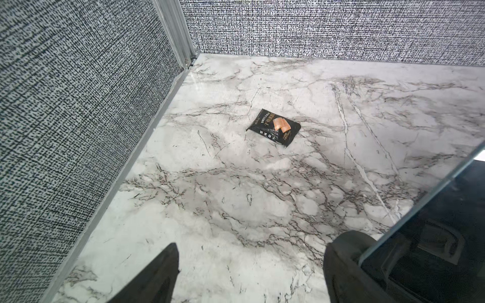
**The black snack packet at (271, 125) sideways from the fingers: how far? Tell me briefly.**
For the black snack packet at (271, 125): 39 mm right.

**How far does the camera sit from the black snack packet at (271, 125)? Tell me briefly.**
Around 277 mm.

